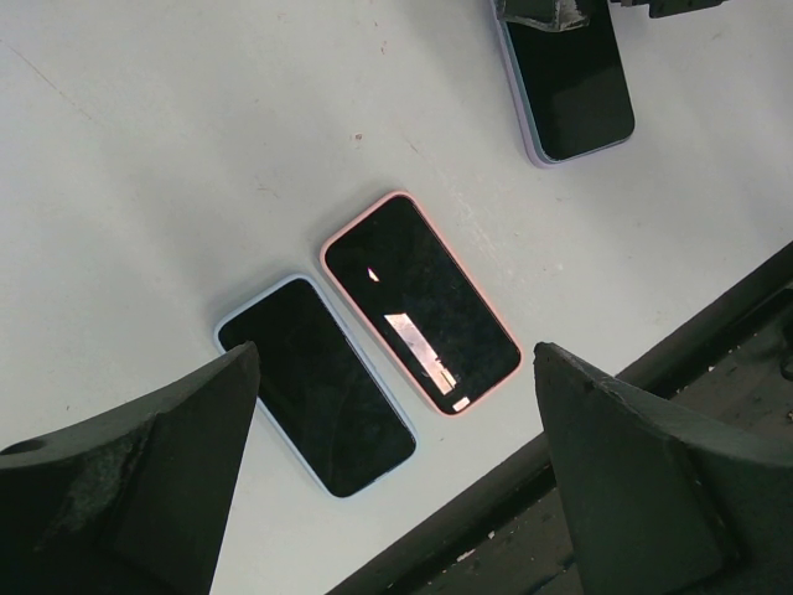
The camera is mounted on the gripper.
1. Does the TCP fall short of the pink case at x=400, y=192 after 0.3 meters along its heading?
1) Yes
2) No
2
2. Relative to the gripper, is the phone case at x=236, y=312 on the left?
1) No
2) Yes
2
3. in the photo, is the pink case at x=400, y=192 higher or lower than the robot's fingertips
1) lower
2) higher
2
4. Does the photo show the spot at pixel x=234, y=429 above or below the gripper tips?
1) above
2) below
2
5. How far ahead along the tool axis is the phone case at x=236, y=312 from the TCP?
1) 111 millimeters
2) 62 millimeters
1
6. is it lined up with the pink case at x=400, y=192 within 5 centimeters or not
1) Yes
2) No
2
